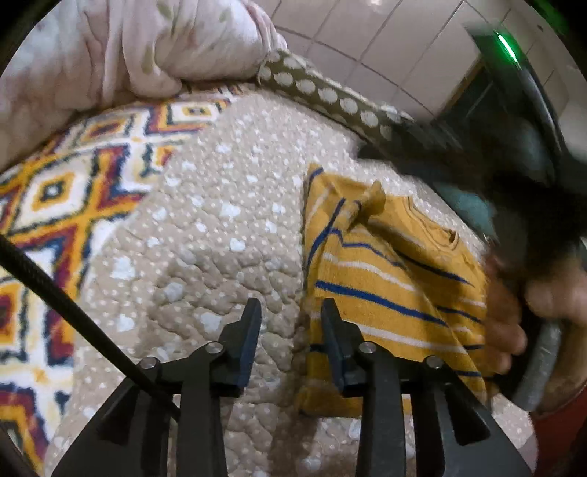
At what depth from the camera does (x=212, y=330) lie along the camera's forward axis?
12.0 centimetres

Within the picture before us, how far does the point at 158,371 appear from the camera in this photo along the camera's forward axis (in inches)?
2.47

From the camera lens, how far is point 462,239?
16.02 inches

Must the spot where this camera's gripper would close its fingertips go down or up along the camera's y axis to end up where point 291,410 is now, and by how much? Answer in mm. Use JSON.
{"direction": "down", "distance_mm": 63}

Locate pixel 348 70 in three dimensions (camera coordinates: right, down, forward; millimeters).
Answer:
(483, -1509, 1464)

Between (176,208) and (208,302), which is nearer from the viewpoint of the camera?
(208,302)

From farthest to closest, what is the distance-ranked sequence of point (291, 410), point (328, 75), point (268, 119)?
point (328, 75) > point (268, 119) > point (291, 410)

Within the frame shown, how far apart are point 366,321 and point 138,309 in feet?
0.459

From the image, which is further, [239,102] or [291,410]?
[239,102]

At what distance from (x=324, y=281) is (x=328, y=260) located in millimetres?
16

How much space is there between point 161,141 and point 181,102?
140 millimetres

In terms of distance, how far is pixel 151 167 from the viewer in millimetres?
171

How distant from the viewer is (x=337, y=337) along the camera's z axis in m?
0.087

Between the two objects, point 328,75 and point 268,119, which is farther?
point 328,75

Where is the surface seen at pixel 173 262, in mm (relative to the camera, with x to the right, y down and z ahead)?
(-77, 11, 133)

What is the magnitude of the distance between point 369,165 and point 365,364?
15.64 inches

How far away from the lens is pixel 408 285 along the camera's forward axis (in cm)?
16.8

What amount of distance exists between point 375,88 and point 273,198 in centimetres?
202.5

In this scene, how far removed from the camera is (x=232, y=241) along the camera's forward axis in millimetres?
162

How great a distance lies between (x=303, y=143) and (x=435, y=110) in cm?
208.9

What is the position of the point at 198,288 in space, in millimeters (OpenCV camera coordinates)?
(-59, 27, 131)

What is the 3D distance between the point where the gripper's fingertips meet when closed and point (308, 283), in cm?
3.2

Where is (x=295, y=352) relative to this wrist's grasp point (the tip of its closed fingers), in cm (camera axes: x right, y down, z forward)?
(0.2, 3.4, 0.4)

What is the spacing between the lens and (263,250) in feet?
0.564

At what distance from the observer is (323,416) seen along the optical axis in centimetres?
10.1

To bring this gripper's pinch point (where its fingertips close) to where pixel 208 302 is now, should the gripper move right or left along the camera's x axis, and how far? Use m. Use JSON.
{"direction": "left", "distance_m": 0.051}

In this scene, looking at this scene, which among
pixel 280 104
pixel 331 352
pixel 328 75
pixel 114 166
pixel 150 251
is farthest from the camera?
pixel 328 75
